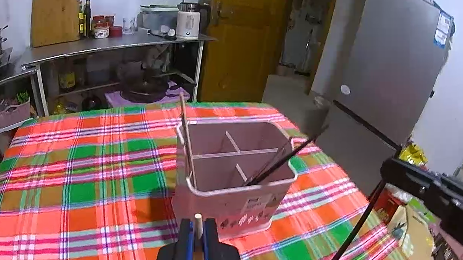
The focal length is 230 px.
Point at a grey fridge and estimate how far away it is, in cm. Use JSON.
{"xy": [368, 124], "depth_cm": 99.4}
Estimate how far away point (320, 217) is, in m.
0.380
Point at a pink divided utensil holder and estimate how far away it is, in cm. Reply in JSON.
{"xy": [216, 157], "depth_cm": 28.5}
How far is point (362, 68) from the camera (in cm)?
92.0
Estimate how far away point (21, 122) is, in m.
0.964
